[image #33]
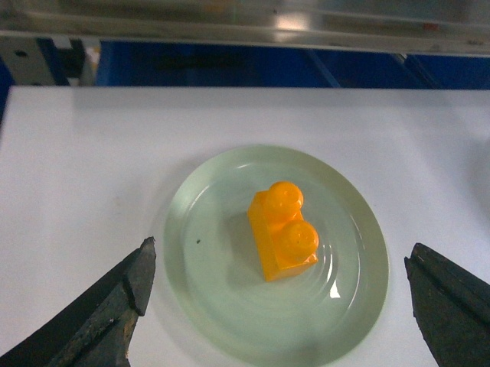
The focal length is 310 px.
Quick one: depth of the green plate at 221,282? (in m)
0.232 m
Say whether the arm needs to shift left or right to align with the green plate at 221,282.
left
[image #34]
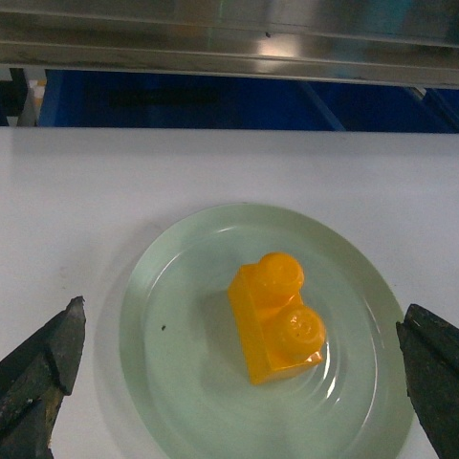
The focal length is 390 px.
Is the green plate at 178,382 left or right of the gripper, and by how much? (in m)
0.025 m to the left
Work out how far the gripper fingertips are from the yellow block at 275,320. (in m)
0.108 m
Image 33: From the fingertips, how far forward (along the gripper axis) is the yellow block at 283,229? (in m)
0.097 m
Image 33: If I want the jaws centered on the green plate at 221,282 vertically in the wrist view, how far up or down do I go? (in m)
0.107 m down
